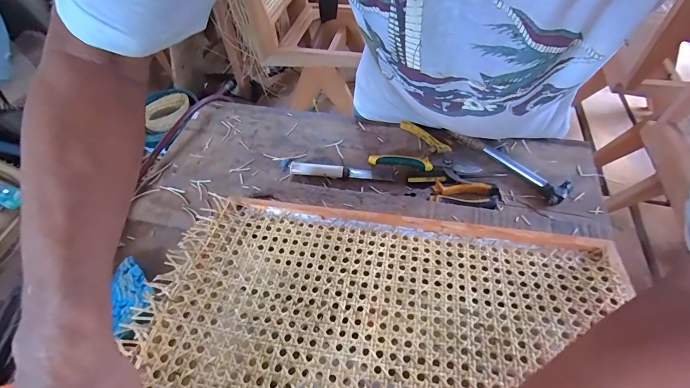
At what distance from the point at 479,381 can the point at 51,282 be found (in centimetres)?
34.5

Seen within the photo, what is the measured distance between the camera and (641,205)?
1.235 meters

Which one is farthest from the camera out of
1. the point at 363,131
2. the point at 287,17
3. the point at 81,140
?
the point at 287,17

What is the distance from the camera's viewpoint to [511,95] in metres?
0.312

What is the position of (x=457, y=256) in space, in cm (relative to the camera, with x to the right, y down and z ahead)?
(13.2, 7.4, 40.3)

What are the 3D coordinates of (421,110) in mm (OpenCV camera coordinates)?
(138, -151, 618)

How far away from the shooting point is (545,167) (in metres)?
0.605

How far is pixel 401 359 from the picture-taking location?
1.079 ft

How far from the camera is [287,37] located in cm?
157.4

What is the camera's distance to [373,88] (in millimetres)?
613

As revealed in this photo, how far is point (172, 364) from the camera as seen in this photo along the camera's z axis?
322mm

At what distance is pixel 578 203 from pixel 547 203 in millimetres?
48

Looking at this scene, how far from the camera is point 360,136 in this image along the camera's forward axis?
693mm

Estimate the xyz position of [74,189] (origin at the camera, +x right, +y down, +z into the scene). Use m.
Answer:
(-0.190, -0.003, 0.238)

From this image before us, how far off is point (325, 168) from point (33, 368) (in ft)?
1.510

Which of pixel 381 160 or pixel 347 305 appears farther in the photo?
pixel 381 160

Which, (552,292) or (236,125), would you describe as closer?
(552,292)

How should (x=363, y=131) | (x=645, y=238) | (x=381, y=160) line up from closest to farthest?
(x=381, y=160) → (x=363, y=131) → (x=645, y=238)

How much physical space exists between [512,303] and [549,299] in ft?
0.127

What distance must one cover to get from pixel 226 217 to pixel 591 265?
1.429ft

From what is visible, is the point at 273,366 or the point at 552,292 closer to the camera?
the point at 273,366

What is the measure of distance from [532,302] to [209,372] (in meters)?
0.332

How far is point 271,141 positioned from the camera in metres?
0.691
